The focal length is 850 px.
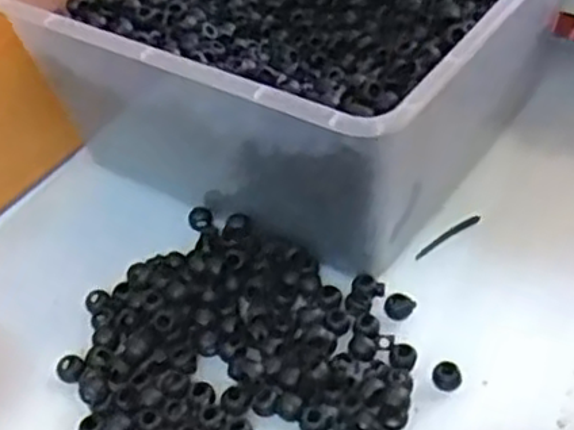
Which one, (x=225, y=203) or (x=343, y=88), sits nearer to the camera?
(x=343, y=88)

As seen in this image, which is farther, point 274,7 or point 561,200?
point 274,7

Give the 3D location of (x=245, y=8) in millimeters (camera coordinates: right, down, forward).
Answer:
(-29, -147, 609)

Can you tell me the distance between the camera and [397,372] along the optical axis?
451 millimetres

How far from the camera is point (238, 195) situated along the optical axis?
532mm

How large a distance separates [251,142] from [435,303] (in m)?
0.140

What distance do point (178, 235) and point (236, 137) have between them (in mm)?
100

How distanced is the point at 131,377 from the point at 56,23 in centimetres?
20.7

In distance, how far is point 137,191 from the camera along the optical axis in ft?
1.938

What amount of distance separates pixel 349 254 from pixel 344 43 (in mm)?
171

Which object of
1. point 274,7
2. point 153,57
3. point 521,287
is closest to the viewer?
point 153,57

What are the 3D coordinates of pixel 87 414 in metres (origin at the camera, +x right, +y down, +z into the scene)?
(-0.106, 0.106, 0.450)

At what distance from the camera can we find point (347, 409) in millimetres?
437

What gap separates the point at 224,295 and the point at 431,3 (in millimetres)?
253

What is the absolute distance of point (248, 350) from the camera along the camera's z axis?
1.561ft

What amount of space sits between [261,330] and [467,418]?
122 millimetres

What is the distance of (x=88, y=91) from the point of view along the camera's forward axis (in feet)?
1.777

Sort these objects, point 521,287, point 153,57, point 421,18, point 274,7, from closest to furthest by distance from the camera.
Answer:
point 153,57 → point 521,287 → point 421,18 → point 274,7

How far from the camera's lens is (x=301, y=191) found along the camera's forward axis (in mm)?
482

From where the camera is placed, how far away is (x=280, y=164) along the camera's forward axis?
1.546 ft

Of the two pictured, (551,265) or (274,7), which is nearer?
(551,265)

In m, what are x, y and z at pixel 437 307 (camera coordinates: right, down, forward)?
(0.086, 0.053, 0.485)

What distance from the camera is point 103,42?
1.541 feet
